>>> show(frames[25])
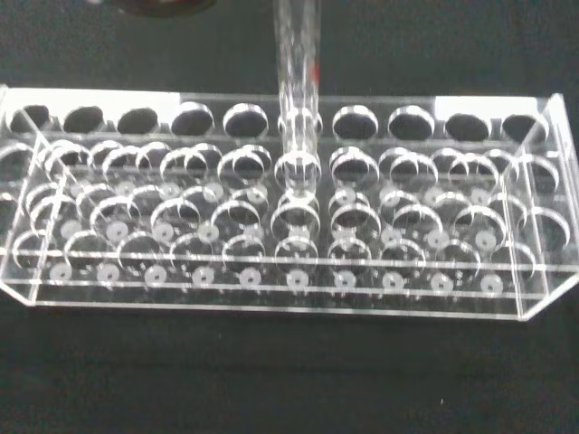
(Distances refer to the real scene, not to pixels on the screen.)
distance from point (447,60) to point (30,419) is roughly 0.303m
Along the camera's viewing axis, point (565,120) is 0.236m out.
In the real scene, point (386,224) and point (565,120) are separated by 0.087m, point to point.
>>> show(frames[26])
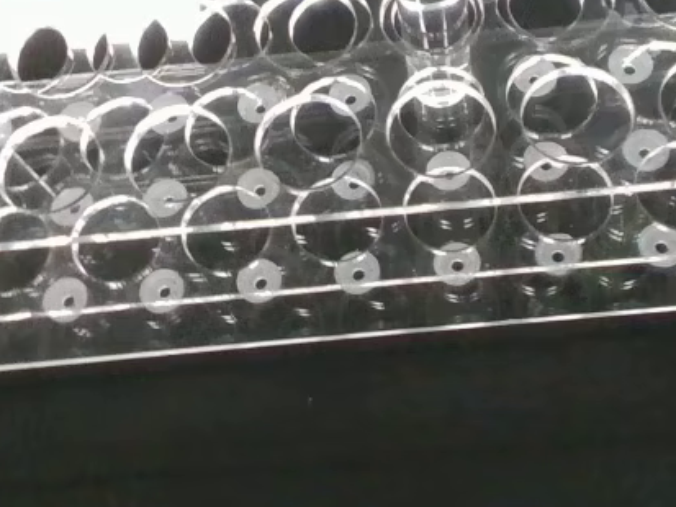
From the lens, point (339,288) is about 0.238m away.
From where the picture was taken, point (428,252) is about 0.236m away.
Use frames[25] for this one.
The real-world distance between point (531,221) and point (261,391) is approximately 0.145m.
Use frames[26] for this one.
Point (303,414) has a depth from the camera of 0.233m.
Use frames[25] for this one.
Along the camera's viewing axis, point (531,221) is 0.248m out.
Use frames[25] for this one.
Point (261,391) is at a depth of 0.259m.
